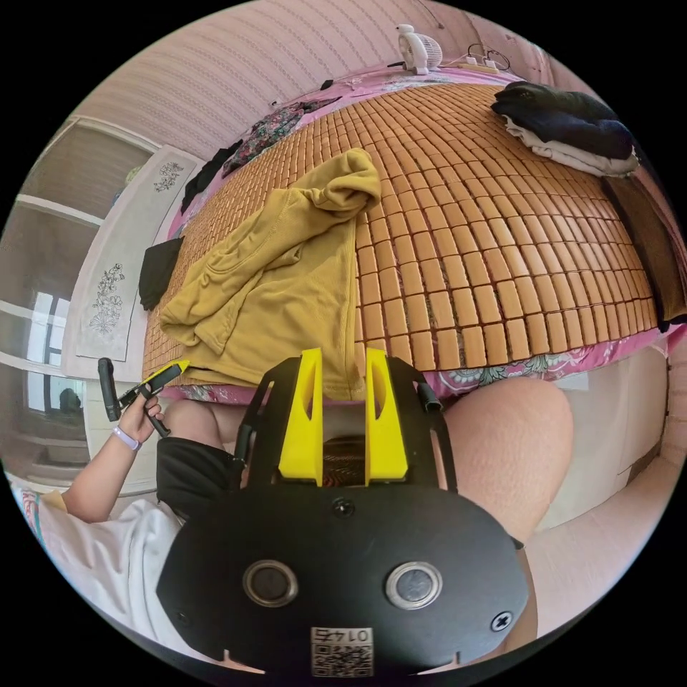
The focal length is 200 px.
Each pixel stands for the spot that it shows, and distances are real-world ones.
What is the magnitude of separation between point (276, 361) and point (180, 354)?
0.359 m

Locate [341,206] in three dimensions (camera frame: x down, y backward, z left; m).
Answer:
(-0.146, -0.174, 0.003)

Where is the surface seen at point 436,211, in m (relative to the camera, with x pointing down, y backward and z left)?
(-0.148, -0.172, -0.099)

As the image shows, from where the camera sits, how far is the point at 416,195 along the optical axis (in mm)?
184

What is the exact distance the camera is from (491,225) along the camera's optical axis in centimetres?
14.4

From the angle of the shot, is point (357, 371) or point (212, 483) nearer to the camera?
point (357, 371)

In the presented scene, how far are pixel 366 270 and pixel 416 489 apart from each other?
196mm

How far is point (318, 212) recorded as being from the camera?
0.659 feet

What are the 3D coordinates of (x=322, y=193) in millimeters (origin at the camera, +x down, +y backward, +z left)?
(-161, -170, 23)

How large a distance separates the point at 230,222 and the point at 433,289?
1.650 feet

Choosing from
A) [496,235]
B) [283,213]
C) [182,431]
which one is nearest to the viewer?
[496,235]

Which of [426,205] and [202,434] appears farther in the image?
[202,434]

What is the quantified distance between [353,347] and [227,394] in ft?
0.871

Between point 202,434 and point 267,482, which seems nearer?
point 267,482

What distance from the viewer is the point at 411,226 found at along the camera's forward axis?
0.596 feet

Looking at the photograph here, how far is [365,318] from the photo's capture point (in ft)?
0.635

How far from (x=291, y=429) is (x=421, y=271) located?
17.5 cm

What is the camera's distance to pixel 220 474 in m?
0.280

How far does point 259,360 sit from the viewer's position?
9.36 inches

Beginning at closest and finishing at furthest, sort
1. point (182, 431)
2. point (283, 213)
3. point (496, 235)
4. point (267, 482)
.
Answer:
point (267, 482) → point (496, 235) → point (283, 213) → point (182, 431)

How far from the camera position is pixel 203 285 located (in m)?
0.274

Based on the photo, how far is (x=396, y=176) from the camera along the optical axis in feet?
0.647

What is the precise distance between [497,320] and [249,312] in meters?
0.290
